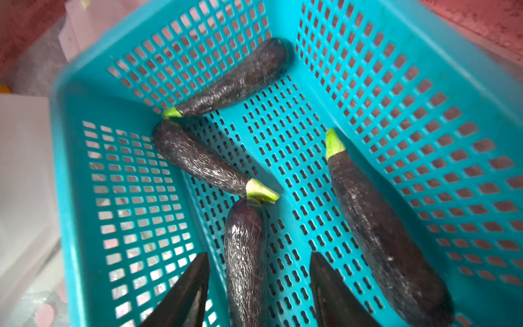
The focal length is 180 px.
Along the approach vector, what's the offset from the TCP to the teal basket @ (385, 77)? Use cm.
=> 8.5
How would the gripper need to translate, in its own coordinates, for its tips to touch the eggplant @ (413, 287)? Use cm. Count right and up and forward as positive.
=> 10.6, -4.3, 1.5
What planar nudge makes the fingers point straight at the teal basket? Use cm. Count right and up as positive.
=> 9.3, 7.8
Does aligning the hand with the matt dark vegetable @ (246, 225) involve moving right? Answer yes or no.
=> no
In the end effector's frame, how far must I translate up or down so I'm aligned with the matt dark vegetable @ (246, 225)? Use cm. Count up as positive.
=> -3.9
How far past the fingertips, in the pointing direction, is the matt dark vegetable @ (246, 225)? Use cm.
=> 6.5
